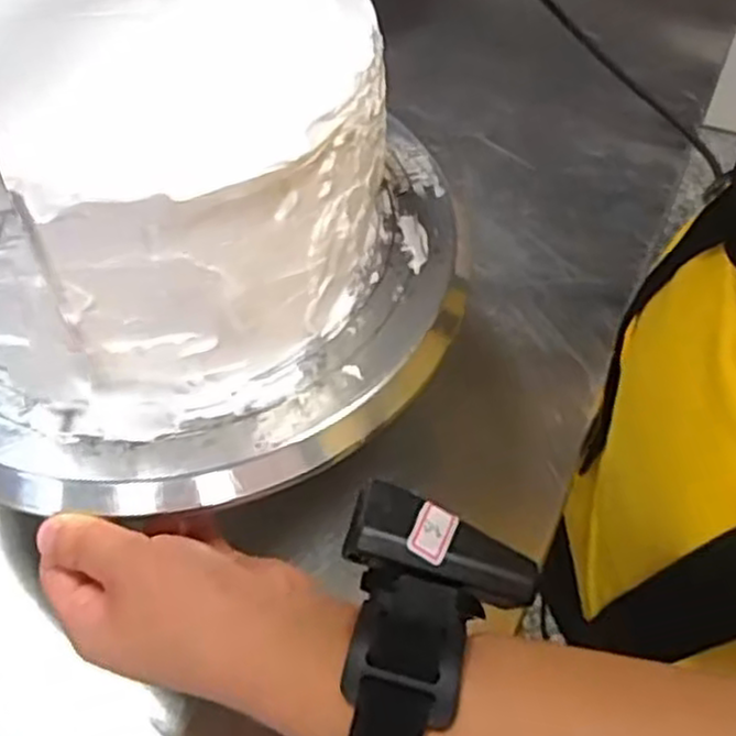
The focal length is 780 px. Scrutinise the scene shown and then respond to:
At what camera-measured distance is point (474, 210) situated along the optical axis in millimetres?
583

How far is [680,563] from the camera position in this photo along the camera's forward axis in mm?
327

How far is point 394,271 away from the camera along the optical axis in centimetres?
36.9

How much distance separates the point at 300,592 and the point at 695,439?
0.167 meters

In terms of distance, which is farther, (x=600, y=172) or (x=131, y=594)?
(x=600, y=172)

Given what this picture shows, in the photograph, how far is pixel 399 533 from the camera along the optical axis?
300 millimetres

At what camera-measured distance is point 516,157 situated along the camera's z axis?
63.0 centimetres

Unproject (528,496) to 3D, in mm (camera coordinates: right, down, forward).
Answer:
(91, 71, 464)

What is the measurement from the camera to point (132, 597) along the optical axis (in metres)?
0.280

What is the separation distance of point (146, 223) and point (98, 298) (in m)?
0.043

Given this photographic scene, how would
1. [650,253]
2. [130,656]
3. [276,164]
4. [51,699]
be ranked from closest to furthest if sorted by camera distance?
[276,164], [130,656], [51,699], [650,253]

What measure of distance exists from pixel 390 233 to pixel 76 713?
0.889 ft

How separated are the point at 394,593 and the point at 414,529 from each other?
0.92 inches

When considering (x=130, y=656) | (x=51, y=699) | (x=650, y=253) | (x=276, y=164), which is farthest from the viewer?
(x=650, y=253)

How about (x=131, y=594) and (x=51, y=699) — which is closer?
(x=131, y=594)

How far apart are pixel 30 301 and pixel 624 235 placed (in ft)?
1.441

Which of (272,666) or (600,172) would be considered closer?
(272,666)

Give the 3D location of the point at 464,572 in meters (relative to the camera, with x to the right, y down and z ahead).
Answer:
(0.035, 0.073, 0.298)

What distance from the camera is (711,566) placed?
1.012 ft

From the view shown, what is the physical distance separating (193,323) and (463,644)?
14.6cm

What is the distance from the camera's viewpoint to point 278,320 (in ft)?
1.034

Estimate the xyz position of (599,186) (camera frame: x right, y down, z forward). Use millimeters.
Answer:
(182, -146, 610)

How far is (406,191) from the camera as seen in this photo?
40.3 cm
